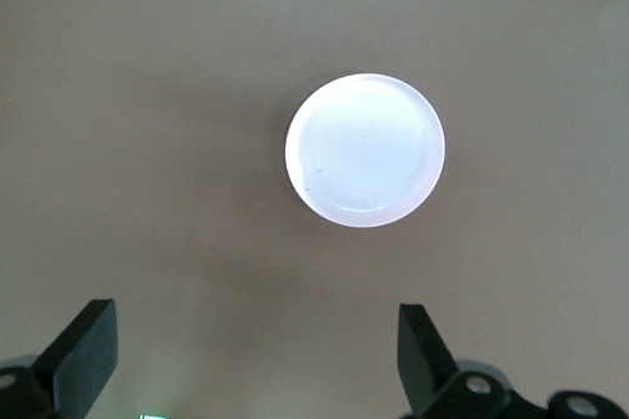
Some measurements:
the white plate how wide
18.7 cm

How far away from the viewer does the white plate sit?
57.3 cm

